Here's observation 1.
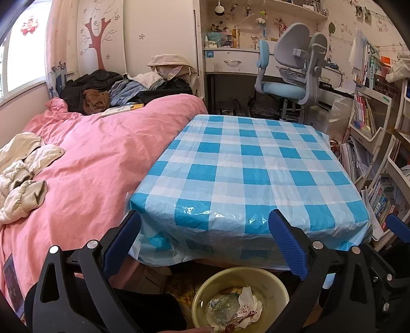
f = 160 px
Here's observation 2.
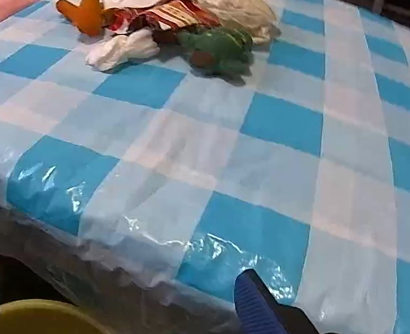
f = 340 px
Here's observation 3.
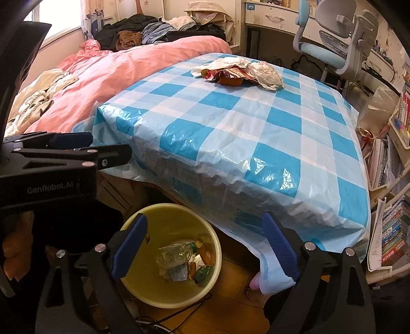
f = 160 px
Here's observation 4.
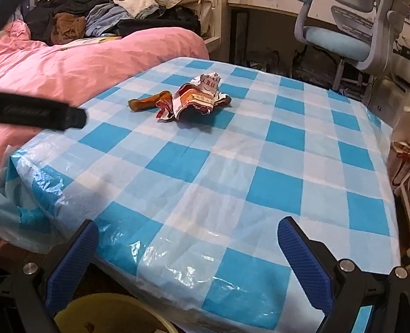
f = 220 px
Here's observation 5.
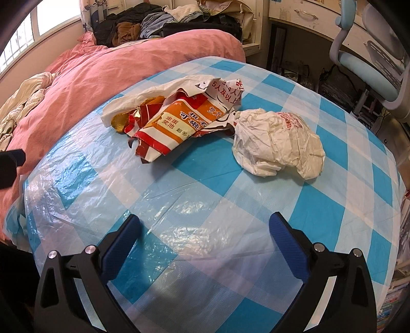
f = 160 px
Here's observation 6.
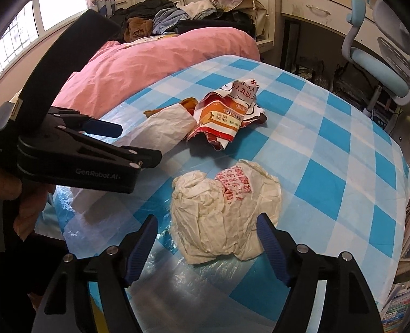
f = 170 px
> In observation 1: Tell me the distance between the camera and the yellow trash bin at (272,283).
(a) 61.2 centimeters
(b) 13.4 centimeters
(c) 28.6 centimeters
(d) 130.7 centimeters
c
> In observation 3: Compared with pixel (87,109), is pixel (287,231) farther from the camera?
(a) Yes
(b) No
b
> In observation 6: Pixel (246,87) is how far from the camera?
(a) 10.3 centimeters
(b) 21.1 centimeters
b
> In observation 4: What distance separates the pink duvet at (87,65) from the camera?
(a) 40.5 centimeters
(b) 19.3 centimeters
a
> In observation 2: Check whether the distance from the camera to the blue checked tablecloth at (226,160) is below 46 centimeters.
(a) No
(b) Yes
b
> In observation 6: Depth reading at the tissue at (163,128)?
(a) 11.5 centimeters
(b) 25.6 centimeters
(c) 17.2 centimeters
c
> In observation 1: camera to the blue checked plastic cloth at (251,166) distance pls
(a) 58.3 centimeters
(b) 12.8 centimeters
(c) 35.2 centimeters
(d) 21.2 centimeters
c
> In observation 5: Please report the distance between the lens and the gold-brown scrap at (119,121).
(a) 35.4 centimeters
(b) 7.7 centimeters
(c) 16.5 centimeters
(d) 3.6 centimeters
c
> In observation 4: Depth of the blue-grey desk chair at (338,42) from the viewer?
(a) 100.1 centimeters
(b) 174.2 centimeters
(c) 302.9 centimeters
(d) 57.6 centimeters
d
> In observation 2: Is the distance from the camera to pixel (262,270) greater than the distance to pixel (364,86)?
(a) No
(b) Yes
a
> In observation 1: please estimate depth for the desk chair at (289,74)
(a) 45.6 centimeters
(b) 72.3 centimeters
b
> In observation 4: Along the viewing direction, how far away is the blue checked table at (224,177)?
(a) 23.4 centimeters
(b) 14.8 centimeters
a
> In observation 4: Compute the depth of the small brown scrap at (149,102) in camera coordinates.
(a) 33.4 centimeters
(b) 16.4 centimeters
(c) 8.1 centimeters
a
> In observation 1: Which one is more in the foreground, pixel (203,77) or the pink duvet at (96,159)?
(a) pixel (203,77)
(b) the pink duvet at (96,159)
b
